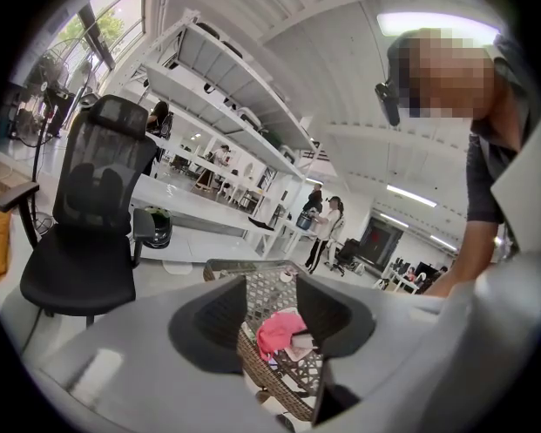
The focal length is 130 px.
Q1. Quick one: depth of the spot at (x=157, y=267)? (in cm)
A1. 93.8 centimetres.

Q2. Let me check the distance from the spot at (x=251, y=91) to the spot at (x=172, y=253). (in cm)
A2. 167.0 centimetres.

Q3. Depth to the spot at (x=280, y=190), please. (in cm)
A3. 206.6 centimetres.

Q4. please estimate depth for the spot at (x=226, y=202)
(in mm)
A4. 4005 millimetres.

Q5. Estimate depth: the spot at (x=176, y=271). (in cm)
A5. 104.6 centimetres.

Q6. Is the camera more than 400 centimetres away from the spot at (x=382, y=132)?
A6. No.

